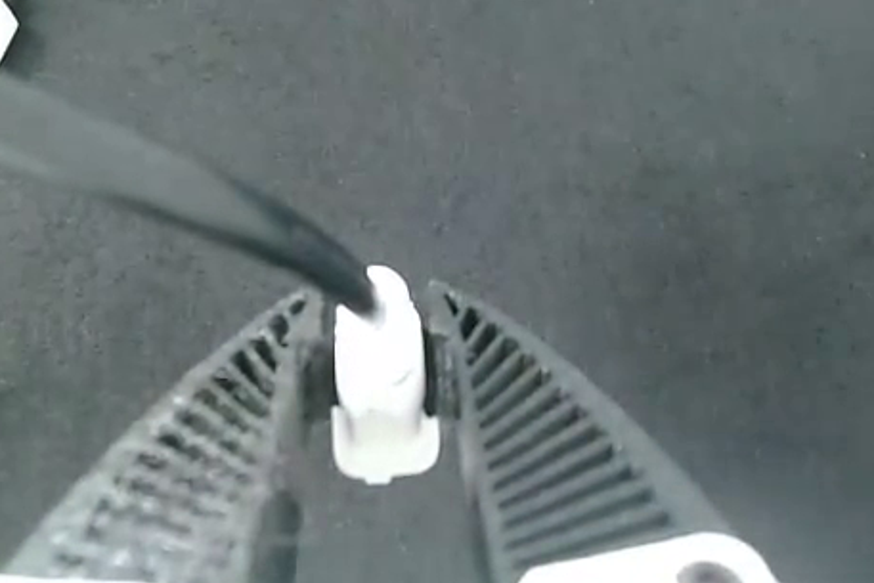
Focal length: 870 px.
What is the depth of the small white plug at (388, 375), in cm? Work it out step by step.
Real size: about 1.2 cm
Edge pixels: (335, 375), (425, 375)
Size in the image = 425 - 335 = 90 px
Distance = focal length * real size / size in the image = 870 * 1.2 / 90 = 11.6 cm
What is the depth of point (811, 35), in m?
0.281
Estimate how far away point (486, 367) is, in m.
0.111
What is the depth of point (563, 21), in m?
0.284
